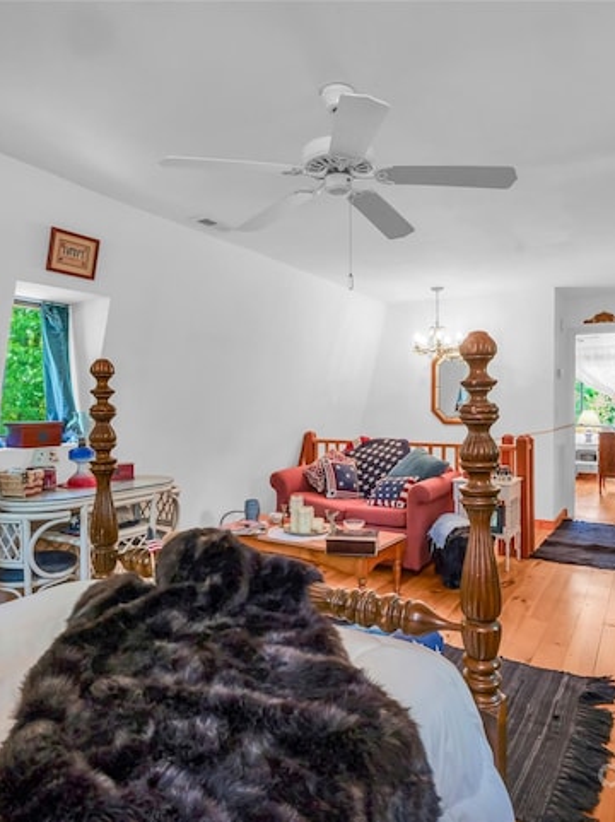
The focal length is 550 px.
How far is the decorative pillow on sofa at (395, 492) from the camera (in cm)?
436.3
